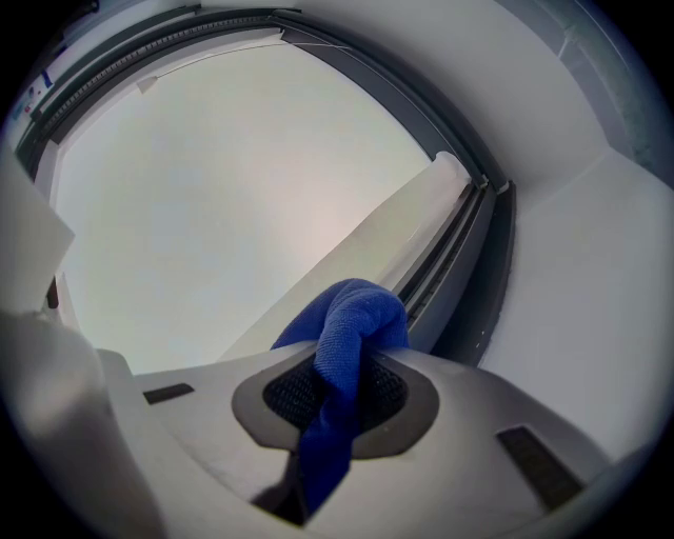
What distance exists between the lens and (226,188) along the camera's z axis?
143mm

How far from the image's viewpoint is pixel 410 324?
117 millimetres

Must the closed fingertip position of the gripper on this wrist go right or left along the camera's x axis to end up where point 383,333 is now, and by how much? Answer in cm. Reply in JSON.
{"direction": "right", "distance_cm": 3.5}

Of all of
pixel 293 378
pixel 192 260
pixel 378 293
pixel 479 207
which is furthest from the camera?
pixel 479 207

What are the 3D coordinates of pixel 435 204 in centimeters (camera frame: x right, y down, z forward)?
(15.4, -9.7, 22.4)

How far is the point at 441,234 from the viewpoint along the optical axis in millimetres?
188

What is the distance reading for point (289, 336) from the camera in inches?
4.55

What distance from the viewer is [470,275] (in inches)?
5.52

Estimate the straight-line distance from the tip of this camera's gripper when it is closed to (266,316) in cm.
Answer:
7.5

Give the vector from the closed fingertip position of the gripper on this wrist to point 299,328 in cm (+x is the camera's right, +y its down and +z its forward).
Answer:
(-2.4, -0.3, 1.0)

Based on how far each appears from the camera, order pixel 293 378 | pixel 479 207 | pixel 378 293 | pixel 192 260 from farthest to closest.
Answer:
pixel 479 207
pixel 192 260
pixel 378 293
pixel 293 378

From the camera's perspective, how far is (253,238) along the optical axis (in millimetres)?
149

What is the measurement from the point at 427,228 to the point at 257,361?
0.780 ft

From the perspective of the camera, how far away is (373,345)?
0.295 feet

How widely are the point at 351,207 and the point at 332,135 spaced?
0.403 ft

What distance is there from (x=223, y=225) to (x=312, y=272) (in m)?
0.105

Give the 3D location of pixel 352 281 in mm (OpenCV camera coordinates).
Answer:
(10, 12, 118)

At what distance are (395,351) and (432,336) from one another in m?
0.053

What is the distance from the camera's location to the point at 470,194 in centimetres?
22.6

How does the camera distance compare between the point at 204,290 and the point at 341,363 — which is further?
the point at 204,290

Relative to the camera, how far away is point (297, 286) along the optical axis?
159mm

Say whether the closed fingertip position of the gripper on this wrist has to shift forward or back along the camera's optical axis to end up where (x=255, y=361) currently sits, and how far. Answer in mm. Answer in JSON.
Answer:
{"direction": "back", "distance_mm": 39}

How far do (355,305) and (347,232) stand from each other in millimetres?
111

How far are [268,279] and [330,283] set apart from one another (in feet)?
0.209

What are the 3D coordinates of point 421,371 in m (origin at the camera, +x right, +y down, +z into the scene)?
(0.037, 0.048, 0.059)

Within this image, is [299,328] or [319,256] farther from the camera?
[319,256]
